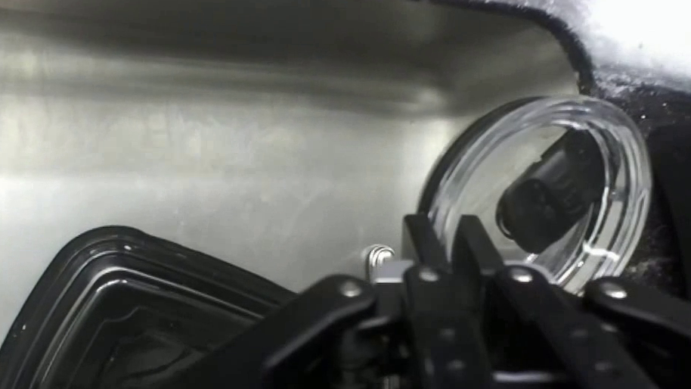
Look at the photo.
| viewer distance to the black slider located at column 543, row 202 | 19.4 centimetres |
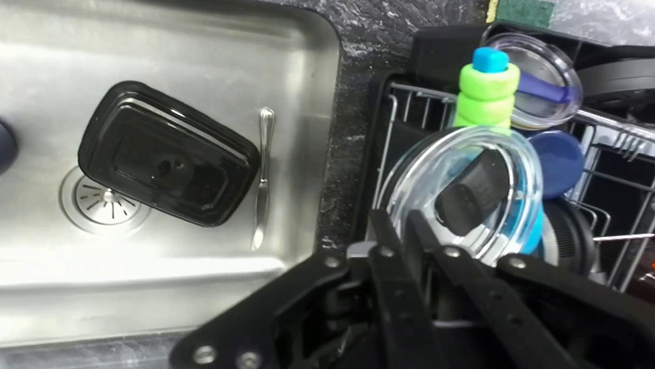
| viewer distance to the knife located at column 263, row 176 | 60.1 centimetres |
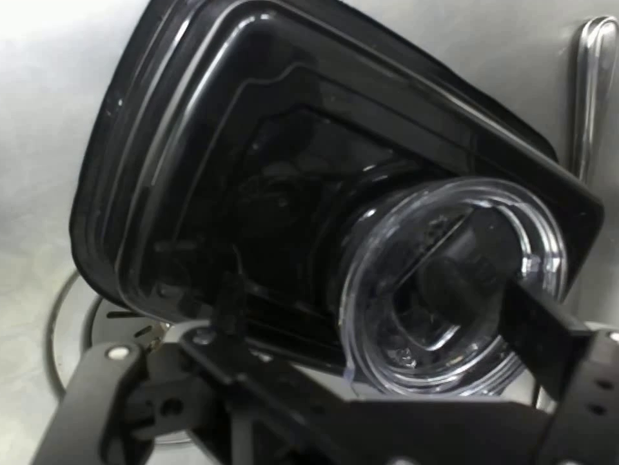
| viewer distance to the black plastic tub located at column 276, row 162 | 16.2 centimetres |
